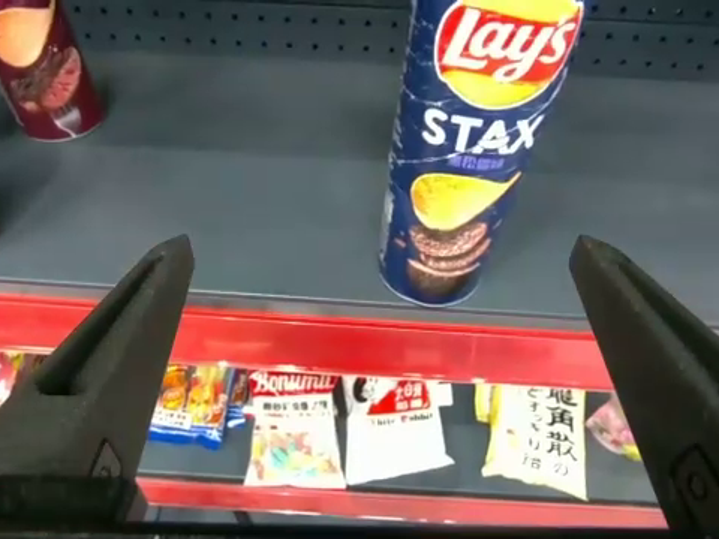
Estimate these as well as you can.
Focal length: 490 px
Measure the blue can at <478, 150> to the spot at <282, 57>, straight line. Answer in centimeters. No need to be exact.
Roughly 35 centimeters.

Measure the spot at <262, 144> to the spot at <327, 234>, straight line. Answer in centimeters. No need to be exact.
Roughly 11 centimeters.

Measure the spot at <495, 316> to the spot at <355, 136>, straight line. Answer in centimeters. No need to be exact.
Roughly 20 centimeters.

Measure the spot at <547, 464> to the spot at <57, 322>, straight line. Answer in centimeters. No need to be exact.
Roughly 59 centimeters.

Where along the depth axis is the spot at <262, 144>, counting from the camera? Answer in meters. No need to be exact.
Roughly 0.40 meters.

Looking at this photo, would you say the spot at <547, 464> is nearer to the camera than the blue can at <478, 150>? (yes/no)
No.

